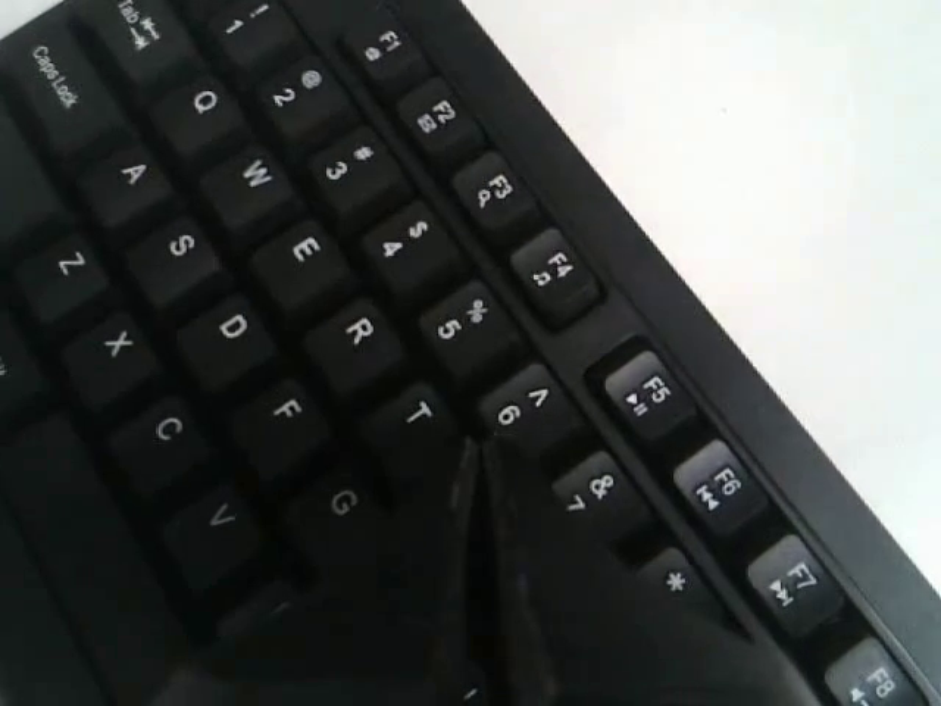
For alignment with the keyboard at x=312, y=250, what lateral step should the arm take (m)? left by 0.031 m
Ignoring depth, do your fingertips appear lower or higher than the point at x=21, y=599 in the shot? higher
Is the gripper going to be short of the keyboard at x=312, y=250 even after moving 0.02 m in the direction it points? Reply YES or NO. YES
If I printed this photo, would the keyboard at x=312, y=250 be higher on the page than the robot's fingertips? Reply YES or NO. YES
